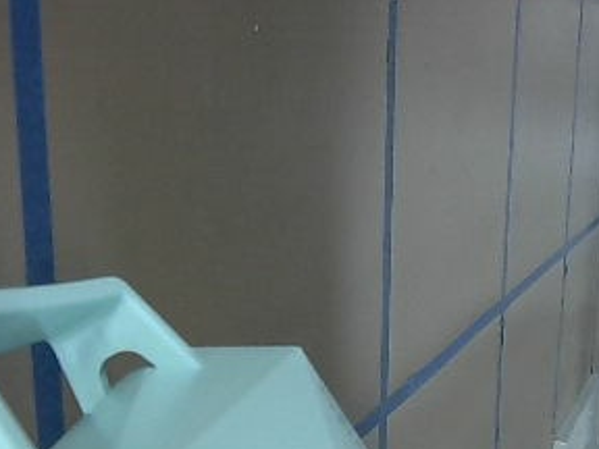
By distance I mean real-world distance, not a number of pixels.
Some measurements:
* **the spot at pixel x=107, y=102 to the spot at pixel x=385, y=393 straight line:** 26 centimetres.
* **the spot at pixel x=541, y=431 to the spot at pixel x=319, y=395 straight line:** 74 centimetres.
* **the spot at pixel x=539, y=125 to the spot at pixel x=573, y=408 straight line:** 41 centimetres.
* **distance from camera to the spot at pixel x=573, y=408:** 103 centimetres.
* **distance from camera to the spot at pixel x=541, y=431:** 88 centimetres.
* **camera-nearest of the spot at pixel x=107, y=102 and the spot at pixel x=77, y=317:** The spot at pixel x=77, y=317.
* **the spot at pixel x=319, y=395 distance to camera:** 19 centimetres.
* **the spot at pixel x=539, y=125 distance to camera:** 75 centimetres.
